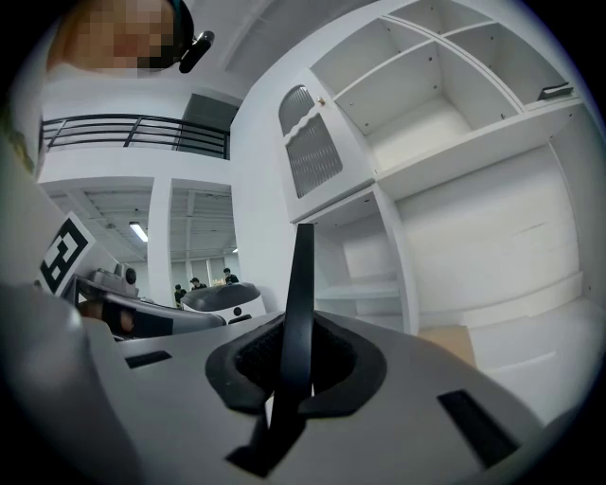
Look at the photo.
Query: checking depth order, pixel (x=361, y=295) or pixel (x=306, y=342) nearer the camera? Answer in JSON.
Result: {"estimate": "pixel (x=306, y=342)"}
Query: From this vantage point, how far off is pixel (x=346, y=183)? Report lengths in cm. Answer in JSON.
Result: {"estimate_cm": 33.2}
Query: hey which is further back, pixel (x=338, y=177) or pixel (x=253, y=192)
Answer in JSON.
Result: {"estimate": "pixel (x=253, y=192)"}
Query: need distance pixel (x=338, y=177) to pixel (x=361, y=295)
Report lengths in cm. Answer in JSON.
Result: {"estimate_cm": 30.3}
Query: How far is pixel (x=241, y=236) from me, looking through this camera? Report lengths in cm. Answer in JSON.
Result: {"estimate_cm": 156.9}
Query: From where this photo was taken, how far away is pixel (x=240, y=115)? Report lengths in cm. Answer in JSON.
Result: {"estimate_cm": 181.7}
